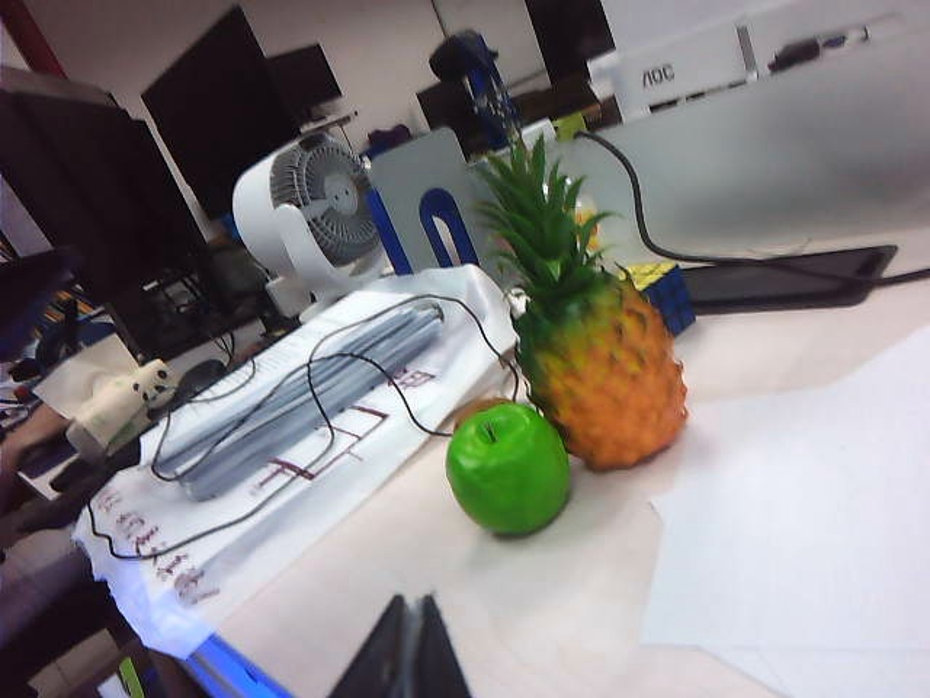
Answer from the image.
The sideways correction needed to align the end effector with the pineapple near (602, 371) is 3.3 in right.
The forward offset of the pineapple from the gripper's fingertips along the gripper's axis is 11.0 in.
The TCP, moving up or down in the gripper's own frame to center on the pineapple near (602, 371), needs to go 5.7 in down.
